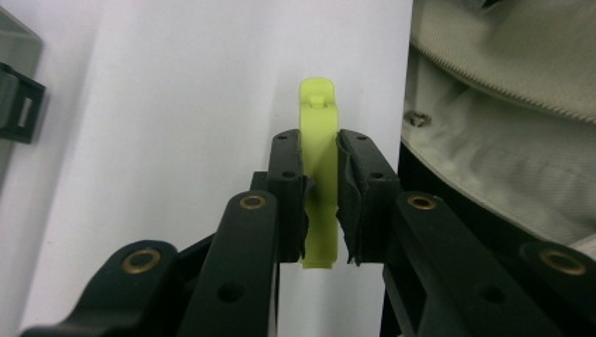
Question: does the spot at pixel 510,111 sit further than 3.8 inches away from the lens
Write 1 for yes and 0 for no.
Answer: 1

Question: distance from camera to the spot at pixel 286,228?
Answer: about 3.2 inches

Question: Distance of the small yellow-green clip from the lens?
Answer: about 3.9 inches

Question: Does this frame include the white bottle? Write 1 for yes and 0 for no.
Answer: 0

